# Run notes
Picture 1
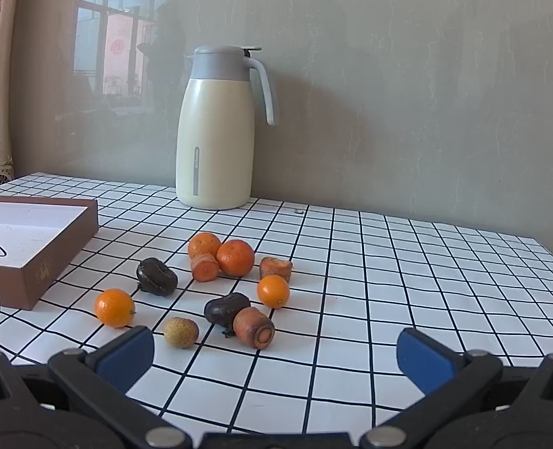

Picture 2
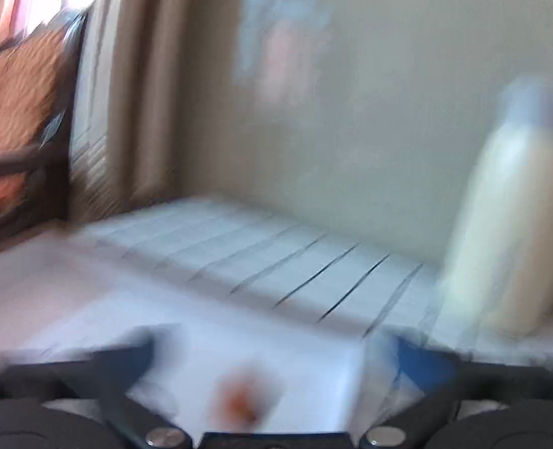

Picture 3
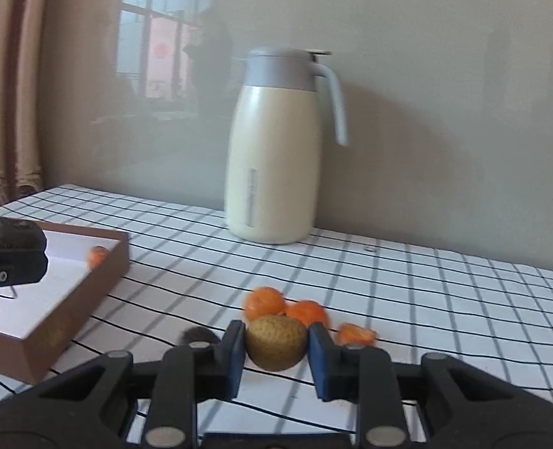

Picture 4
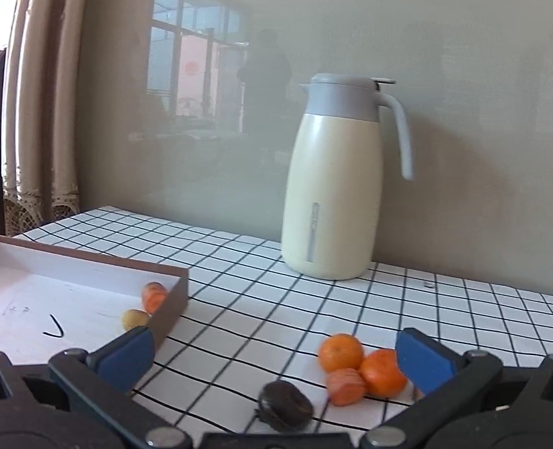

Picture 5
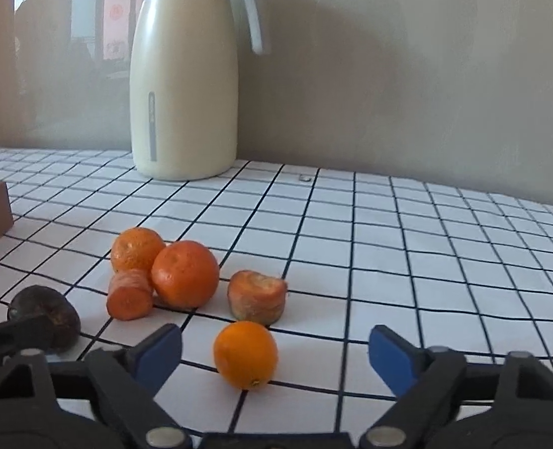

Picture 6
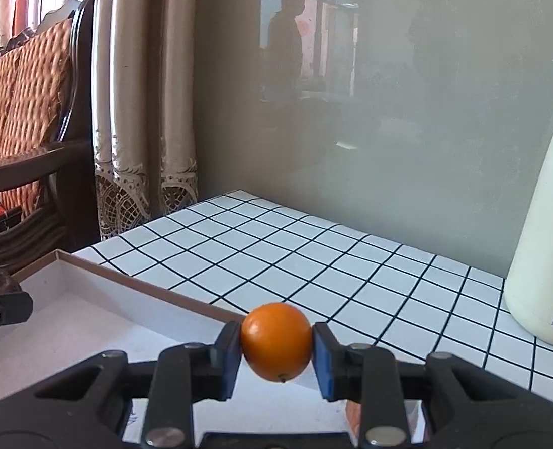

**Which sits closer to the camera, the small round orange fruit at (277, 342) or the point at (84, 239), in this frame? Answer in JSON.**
{"answer": "small round orange fruit at (277, 342)"}

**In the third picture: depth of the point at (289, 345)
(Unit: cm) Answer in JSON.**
{"answer_cm": 12.9}

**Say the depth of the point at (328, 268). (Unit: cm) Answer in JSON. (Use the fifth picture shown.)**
{"answer_cm": 28.0}

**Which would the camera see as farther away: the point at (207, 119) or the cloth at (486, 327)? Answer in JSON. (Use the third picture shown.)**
{"answer": "point at (207, 119)"}

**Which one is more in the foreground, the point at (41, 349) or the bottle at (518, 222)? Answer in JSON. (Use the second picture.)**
{"answer": "point at (41, 349)"}

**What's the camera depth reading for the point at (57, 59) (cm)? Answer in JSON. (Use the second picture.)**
{"answer_cm": 68.8}

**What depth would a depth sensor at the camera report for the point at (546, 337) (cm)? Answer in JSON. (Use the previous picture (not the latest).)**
{"answer_cm": 20.5}

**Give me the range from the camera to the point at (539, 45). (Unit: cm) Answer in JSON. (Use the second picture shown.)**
{"answer_cm": 36.3}

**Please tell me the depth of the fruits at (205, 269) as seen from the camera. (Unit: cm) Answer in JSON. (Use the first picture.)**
{"answer_cm": 39.5}

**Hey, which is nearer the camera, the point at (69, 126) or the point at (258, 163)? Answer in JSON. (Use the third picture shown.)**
{"answer": "point at (258, 163)"}

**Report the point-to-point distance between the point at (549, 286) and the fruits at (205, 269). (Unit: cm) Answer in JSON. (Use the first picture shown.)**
{"answer_cm": 48.9}

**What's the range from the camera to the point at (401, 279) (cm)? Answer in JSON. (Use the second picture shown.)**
{"answer_cm": 45.2}

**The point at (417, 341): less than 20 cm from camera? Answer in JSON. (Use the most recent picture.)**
{"answer": false}

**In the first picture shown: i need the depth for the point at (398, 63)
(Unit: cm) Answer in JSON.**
{"answer_cm": 61.7}

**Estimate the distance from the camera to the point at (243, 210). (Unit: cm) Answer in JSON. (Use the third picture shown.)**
{"answer_cm": 52.3}

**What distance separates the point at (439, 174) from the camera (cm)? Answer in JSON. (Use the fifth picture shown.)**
{"answer_cm": 48.8}

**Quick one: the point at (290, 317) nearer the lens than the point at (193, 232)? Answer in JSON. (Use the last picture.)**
{"answer": true}

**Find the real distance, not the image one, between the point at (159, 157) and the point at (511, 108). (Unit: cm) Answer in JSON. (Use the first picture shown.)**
{"answer_cm": 71.8}

